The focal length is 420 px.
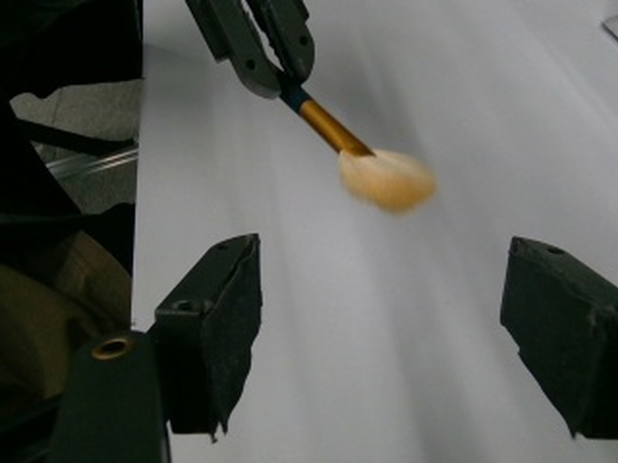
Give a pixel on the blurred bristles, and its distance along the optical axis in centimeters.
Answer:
(387,178), 10.1 centimeters

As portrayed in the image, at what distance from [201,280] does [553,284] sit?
65mm

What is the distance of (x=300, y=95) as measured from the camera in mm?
134

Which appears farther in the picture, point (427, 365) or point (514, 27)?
point (514, 27)

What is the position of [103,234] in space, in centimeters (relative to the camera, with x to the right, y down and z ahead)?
(-18.2, 0.3, 38.8)

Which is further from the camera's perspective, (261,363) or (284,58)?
(261,363)

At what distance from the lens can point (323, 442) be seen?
0.167 meters

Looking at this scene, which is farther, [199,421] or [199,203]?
[199,203]

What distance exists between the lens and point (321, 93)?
0.904 feet

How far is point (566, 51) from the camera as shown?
0.239 metres

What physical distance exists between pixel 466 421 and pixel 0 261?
14.66 inches

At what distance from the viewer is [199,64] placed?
327 millimetres

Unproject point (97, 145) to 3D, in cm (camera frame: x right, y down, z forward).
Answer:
(-58.8, -24.1, 121.9)

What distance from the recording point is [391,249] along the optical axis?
0.203 meters

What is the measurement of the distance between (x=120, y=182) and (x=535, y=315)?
1.274 metres

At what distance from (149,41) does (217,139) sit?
0.149 m

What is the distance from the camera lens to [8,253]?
373 mm

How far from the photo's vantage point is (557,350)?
7.4 centimetres
